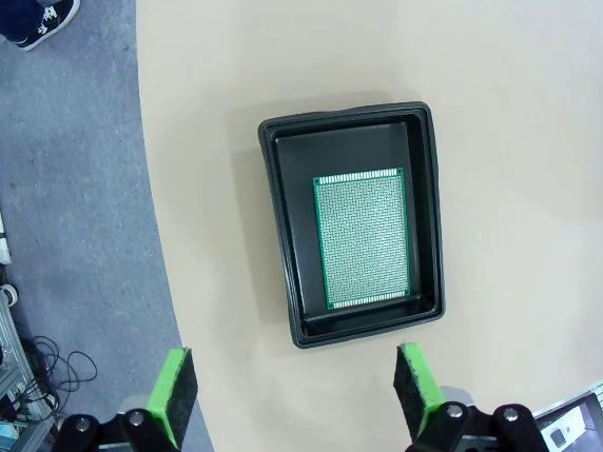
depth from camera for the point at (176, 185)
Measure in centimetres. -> 30.3
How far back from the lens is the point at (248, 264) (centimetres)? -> 32.3
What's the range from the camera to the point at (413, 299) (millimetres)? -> 341
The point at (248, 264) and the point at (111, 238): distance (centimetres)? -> 101.4
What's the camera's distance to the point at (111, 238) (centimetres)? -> 115.1
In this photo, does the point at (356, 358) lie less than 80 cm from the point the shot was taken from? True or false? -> true
